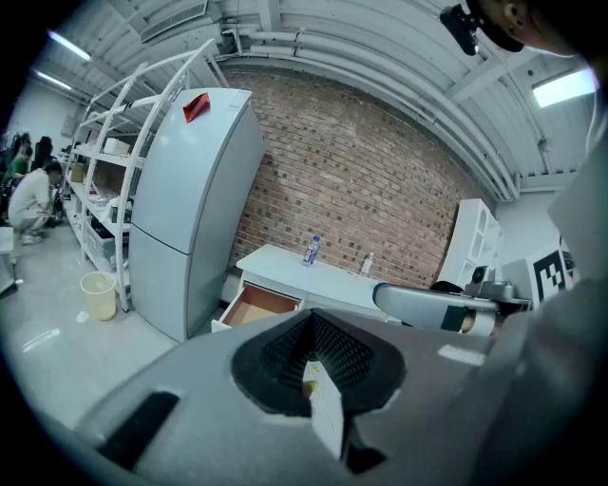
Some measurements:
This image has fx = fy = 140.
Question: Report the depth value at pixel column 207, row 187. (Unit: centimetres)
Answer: around 54.2 centimeters

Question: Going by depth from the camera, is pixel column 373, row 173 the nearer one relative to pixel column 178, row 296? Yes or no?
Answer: no

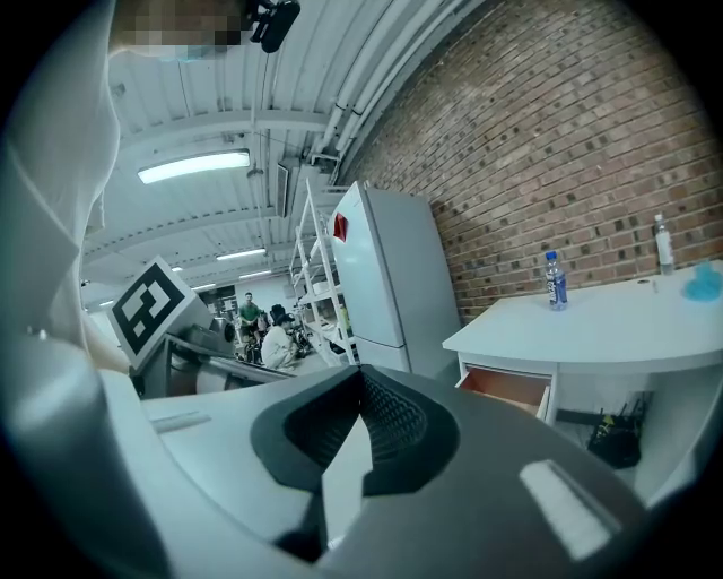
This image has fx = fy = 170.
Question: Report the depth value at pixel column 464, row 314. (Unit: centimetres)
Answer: around 103.3 centimeters

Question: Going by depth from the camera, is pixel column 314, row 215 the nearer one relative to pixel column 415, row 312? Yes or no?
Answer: no

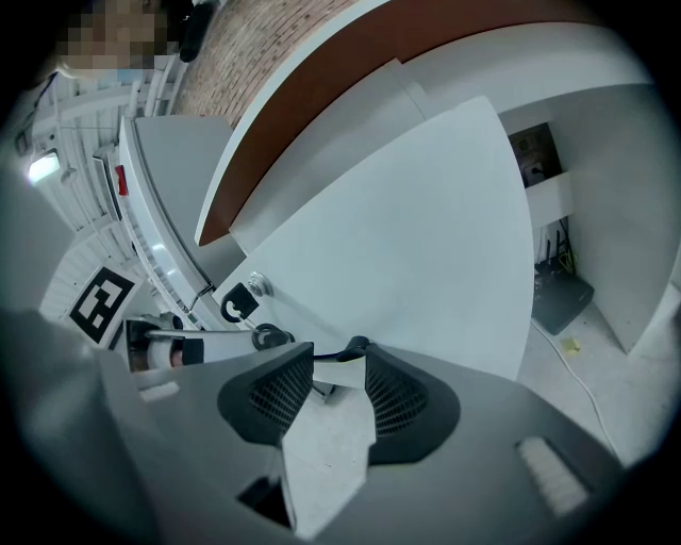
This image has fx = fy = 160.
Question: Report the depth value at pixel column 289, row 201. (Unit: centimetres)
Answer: around 17.6 centimeters

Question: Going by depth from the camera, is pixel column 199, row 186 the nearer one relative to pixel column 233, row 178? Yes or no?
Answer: no

